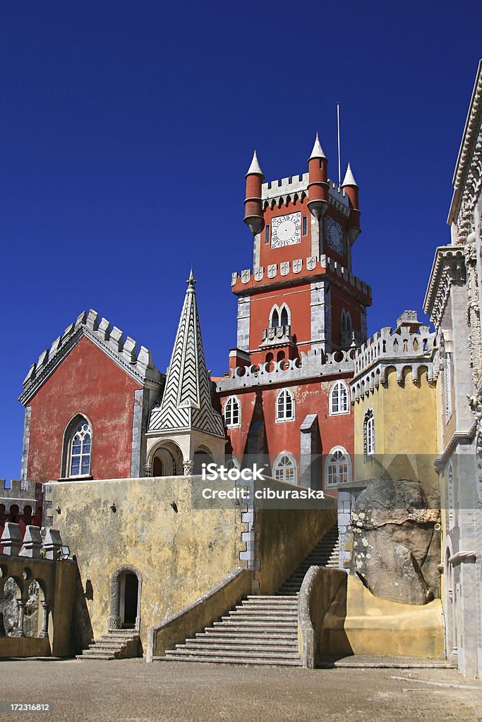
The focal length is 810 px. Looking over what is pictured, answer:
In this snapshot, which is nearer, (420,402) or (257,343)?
(420,402)

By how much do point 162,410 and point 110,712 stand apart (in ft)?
67.2

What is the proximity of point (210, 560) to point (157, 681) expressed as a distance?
7609 millimetres

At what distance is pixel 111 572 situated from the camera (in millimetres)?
24234

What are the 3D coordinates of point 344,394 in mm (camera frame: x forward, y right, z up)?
(31625, 4056, -1311)

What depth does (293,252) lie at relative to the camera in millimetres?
43781

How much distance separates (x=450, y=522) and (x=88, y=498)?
37.2ft

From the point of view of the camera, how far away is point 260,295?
42906 millimetres

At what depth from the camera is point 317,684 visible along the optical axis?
49.4ft

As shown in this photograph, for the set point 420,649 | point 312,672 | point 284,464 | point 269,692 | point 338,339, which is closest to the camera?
point 269,692

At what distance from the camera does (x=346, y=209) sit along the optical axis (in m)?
47.0

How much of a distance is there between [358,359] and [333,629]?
1158cm

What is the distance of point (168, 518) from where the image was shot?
23750 mm

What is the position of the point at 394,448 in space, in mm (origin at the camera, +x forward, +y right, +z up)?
(25578, 4865, -2756)

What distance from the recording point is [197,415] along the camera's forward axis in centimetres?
3152

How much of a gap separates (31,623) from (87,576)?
2.12 metres

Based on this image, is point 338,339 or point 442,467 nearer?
point 442,467

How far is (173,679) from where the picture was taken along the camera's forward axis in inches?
612

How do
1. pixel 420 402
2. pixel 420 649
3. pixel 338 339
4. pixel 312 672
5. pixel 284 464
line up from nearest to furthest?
1. pixel 312 672
2. pixel 420 649
3. pixel 420 402
4. pixel 284 464
5. pixel 338 339

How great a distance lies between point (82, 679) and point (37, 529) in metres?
9.27

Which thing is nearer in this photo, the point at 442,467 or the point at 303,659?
the point at 303,659

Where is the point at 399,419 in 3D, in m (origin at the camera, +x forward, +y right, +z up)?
(26.06, 5.09, -1.90)

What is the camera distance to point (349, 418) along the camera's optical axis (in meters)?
31.2
